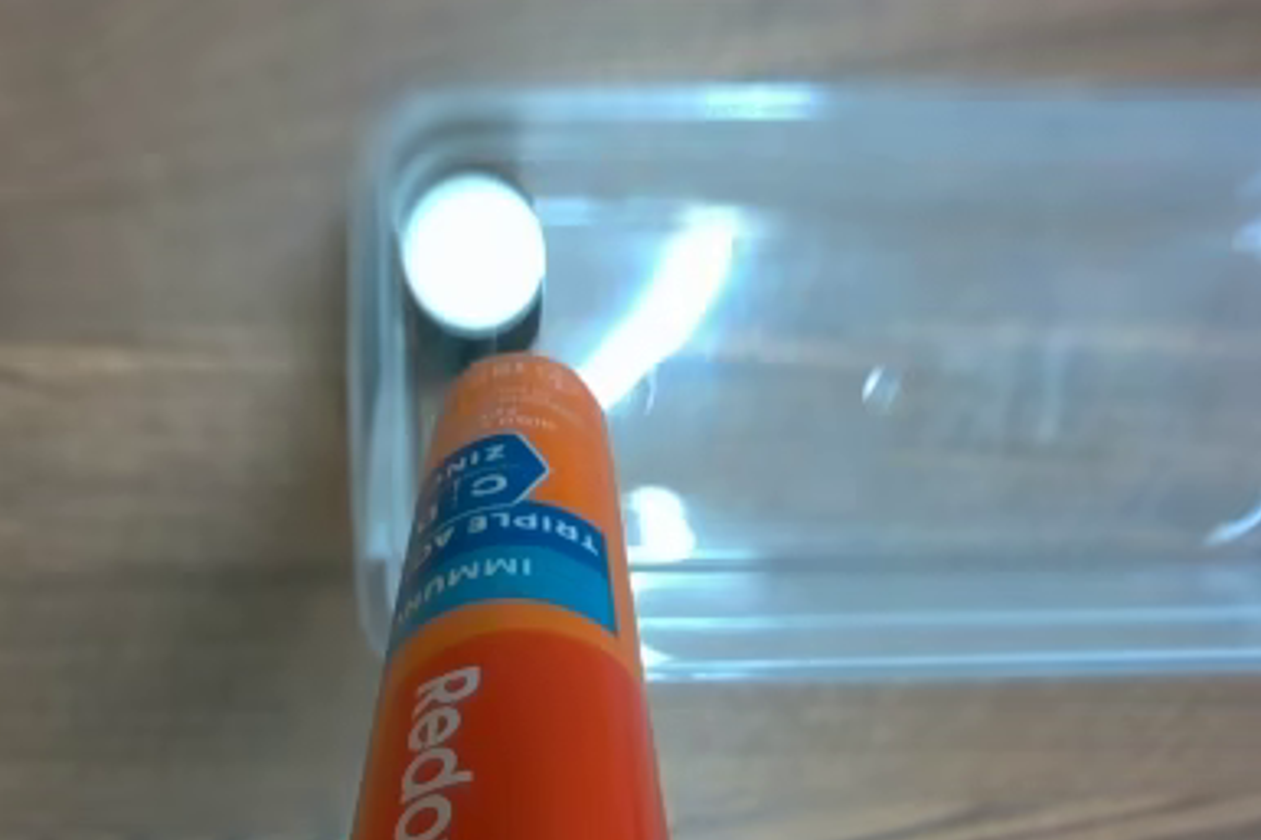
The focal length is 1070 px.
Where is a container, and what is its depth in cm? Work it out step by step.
Location: (1053, 364)
Opposite edges: (945, 93), (945, 674)
Size in the image = 674 - 93 = 581 px
Real size: about 18.7 cm
Distance = focal length * real size / size in the image = 1070 * 18.7 / 581 = 34.4 cm
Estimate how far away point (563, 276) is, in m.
0.33
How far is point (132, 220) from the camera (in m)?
0.32
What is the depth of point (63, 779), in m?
0.34
